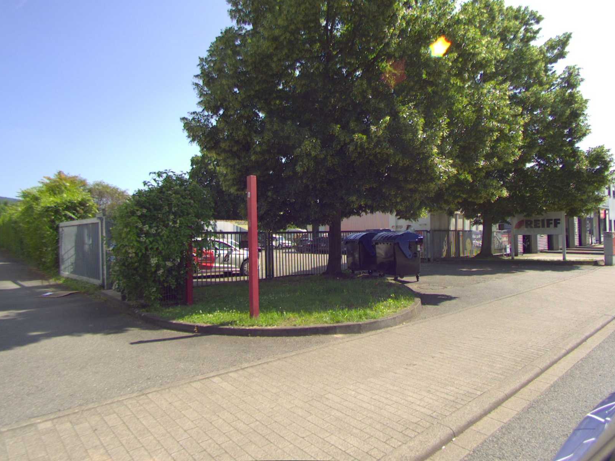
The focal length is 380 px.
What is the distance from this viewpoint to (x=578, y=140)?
53.8 ft

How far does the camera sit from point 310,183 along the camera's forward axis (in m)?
8.19

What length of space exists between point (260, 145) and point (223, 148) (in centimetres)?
180

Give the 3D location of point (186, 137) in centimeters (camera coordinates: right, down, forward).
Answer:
(-306, -226, 949)

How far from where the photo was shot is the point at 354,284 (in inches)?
351

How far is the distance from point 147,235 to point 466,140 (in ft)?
22.6

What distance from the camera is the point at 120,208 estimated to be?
20.4 ft

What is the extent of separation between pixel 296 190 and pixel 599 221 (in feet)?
160

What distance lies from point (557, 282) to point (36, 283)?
14.7 metres

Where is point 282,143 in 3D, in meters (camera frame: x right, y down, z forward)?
(-0.56, -1.87, 8.49)

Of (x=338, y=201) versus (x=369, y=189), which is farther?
(x=338, y=201)

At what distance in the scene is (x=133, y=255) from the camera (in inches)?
248

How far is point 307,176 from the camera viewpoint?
26.1 ft

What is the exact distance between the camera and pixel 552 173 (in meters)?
16.7

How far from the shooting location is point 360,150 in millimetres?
7827

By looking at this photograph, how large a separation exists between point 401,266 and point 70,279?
9.47 meters

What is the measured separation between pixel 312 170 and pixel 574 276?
9.87 meters

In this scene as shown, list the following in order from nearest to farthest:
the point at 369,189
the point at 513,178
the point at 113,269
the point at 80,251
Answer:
the point at 113,269 < the point at 369,189 < the point at 80,251 < the point at 513,178

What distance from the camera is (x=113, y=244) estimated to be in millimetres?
6295

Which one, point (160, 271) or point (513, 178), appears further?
point (513, 178)

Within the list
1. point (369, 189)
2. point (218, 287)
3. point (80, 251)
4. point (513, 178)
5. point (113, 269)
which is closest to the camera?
point (113, 269)

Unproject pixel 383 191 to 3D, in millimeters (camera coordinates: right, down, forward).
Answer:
(1500, -751, 7668)

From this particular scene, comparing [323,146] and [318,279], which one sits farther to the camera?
[318,279]
